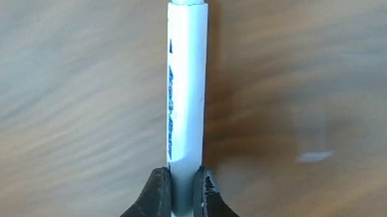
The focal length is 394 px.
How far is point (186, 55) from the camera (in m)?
0.122
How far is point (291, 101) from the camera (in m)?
0.151
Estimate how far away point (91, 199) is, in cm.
18.8
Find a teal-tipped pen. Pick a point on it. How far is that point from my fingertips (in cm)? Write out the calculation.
Where the fingertips would meet: at (183, 177), depth ≈ 14.9 cm
Teal-tipped pen: at (186, 75), depth ≈ 12.5 cm
Ahead = object depth − fingertip depth = 12.5 − 14.9 = -2.4 cm
Right of the fingertips ≈ 0.1 cm
Down from the fingertips ≈ -3.6 cm
Straight-line distance = √(ahead² + right² + down²) = √((-2.4)² + 0.1² + (-3.6)²) = 4.3 cm
